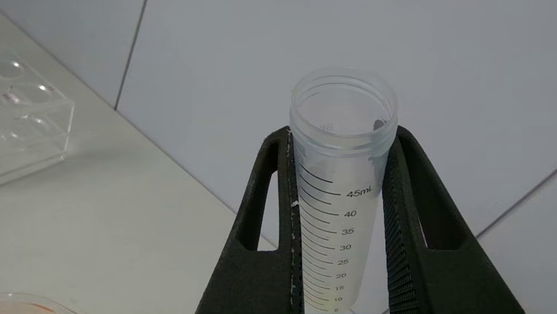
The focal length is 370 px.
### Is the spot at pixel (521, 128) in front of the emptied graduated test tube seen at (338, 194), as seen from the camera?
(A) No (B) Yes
A

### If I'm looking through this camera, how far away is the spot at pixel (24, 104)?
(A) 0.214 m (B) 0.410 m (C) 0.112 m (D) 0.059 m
B

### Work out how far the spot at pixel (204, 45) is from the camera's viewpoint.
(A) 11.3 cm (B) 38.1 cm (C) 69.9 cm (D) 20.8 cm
B

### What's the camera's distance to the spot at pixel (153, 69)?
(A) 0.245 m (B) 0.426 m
B

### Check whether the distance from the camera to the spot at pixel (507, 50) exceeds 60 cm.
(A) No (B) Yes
A

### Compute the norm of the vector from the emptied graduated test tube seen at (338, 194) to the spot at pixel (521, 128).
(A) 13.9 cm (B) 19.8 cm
B

